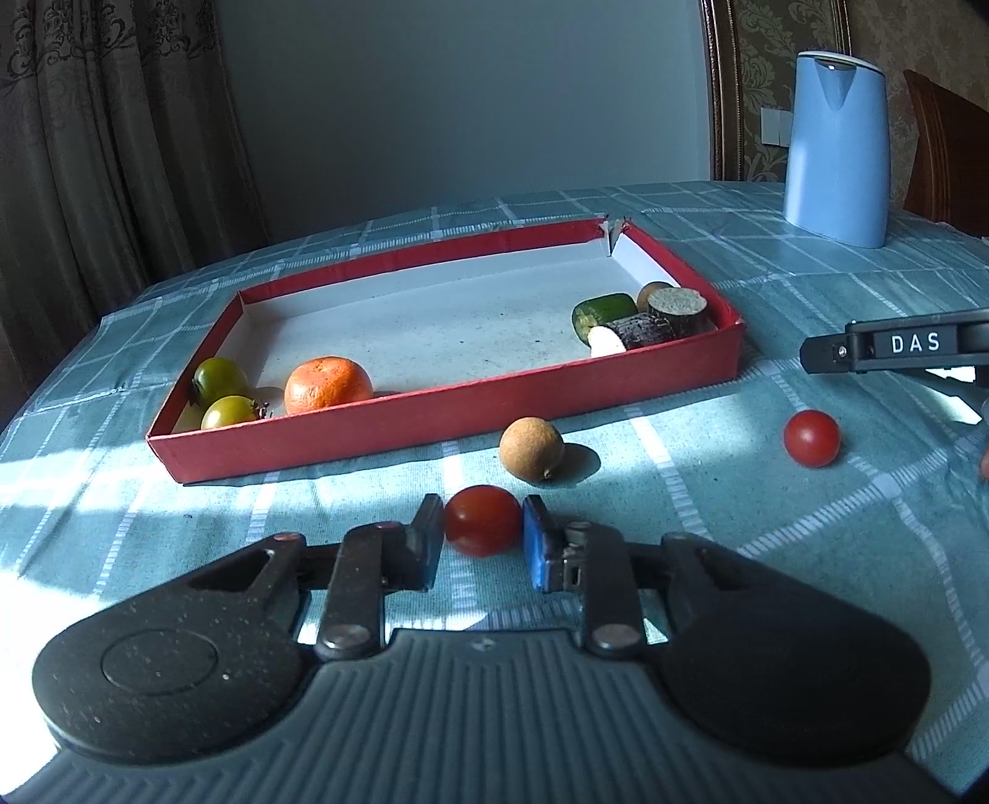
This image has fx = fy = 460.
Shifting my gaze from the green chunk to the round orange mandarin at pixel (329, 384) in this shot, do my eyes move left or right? left
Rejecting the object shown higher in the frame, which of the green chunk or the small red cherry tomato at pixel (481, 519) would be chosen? the small red cherry tomato
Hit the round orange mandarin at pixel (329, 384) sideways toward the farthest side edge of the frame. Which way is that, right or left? right
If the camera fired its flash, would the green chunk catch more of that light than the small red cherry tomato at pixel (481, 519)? no
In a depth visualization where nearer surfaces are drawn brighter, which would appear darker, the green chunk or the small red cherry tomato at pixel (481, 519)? the green chunk
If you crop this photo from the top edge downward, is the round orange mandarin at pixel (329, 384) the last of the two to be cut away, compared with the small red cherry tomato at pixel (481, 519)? no
